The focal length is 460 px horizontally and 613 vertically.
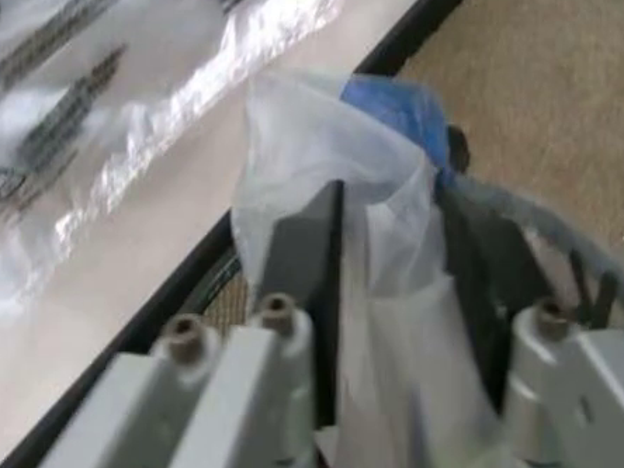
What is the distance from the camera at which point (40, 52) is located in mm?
287

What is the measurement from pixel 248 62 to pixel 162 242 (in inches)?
7.37

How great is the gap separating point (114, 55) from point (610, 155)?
1.541ft

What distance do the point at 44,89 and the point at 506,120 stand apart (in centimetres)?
44.6

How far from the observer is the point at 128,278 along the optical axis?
18.14 inches

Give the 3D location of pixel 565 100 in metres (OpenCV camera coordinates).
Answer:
(0.290, -0.114, 0.493)

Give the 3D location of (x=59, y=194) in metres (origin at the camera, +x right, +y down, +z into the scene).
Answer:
(-0.169, -0.020, 0.321)

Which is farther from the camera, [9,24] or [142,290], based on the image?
[142,290]

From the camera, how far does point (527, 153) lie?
0.483 metres

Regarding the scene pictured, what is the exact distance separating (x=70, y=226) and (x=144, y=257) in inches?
5.16

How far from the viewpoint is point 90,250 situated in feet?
1.380

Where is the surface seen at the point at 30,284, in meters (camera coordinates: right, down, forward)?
(-0.192, 0.026, 0.329)

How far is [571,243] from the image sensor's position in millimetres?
431

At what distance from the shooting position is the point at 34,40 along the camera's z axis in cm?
28.2

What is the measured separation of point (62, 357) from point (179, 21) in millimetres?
283

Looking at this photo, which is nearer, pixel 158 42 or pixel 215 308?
pixel 158 42

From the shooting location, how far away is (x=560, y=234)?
0.438 metres

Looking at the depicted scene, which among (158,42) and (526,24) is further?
(526,24)

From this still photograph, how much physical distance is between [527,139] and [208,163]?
0.345 m

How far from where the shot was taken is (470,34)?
569 mm

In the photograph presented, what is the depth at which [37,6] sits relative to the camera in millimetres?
275
